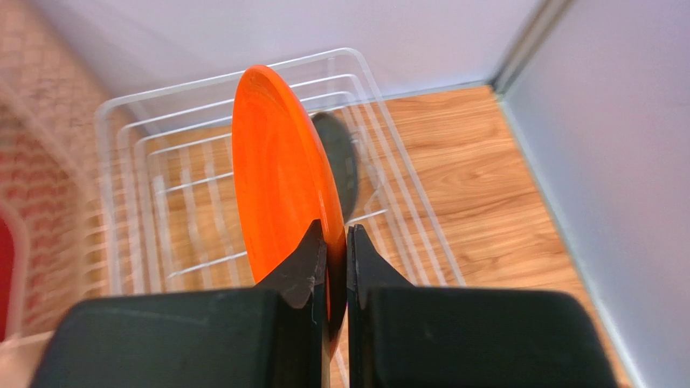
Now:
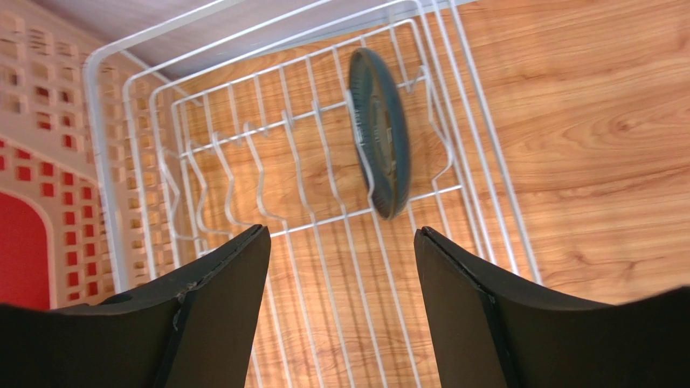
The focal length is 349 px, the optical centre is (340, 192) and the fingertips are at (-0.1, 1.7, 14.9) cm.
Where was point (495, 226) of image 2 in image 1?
[409, 240]
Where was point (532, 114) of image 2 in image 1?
[423, 168]
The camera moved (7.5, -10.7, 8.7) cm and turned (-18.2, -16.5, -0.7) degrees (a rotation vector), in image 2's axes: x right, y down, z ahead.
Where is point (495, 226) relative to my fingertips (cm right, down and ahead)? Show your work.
Match in image 1: (409, 240)
Lens distortion: small
Without the rotation = (409, 240) rotated by (18.2, 16.5, 0.7) degrees = (525, 128)
Disparity in y = 128 − 226 = -98 px
Pixels from centre = 128 − 192 = -64 px
Depth = (focal length × move down − pixels from centre × move ahead) ÷ disparity = (349 × (-10.7) − (-64) × 8.7) ÷ (-98) = (-3734.3 − (-556.8)) ÷ (-98) = -3177.5 ÷ (-98) = 32.4 cm
Right of the camera ≈ 14.5 cm
Down from the camera ≈ 3.1 cm
Offset = (right, down, depth) − fingertips = (14.5, 3.1, 32.4) − (-0.1, 1.7, 14.9) = (14.6, 1.4, 17.5) cm
Between the fingers? no
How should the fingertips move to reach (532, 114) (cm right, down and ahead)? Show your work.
Match in image 1: (423, 168)
Lens distortion: small
Without the rotation = (423, 168) rotated by (18.2, 16.5, 0.7) degrees = (555, 40)
Disparity in y = 40 − 114 = -74 px
Pixels from centre = 40 − 192 = -152 px
Depth = (focal length × move down − pixels from centre × move ahead) ÷ disparity = (349 × (-10.7) − (-152) × 8.7) ÷ (-74) = (-3734.3 − (-1322.4)) ÷ (-74) = -2411.9 ÷ (-74) = 32.6 cm
Right of the camera ≈ 18.2 cm
Down from the camera ≈ -7.4 cm
Offset = (right, down, depth) − fingertips = (18.2, -7.4, 32.6) − (-0.1, 1.7, 14.9) = (18.3, -9.1, 17.7) cm
Between the fingers? no
